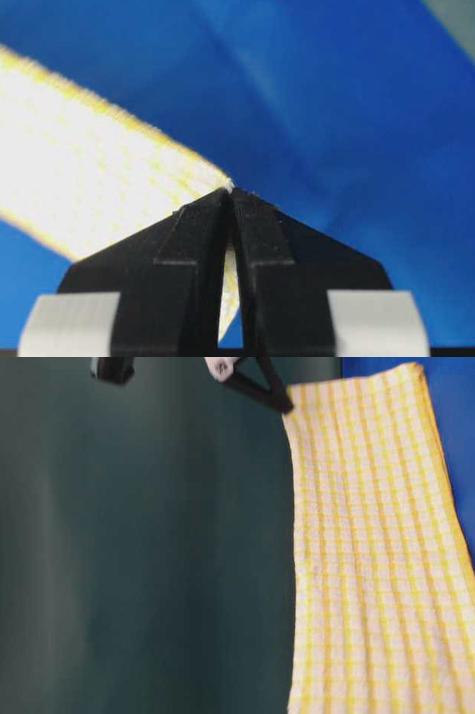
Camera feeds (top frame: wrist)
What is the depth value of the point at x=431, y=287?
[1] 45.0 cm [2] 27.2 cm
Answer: 2
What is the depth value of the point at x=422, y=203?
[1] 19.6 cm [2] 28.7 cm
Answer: 2
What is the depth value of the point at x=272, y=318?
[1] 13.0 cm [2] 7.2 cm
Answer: 2
